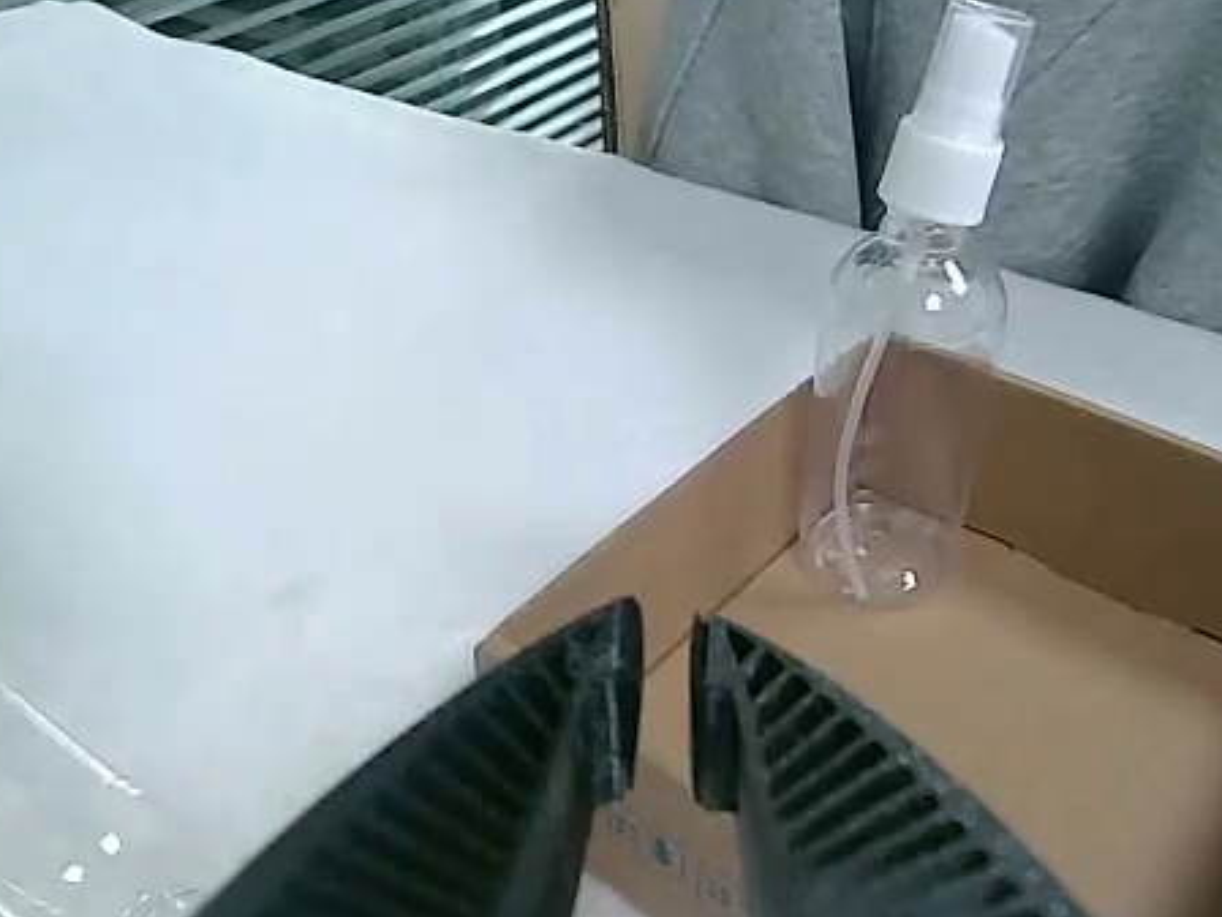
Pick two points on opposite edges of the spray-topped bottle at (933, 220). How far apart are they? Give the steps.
Real size: about 15.6 cm
Edges: (861, 599), (976, 0)
Size in the image = sqrt((976 - 861)^2 + (599 - 0)^2) = 610 px
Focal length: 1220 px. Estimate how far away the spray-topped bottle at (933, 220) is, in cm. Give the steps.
Depth = focal length * real size / size in the image = 1220 * 15.6 / 610 = 31.2 cm
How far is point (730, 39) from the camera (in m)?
0.55
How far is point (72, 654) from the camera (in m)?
0.31
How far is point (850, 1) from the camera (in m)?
0.52
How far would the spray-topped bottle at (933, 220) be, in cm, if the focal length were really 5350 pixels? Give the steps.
Depth = focal length * real size / size in the image = 5350 * 15.6 / 610 = 136.8 cm
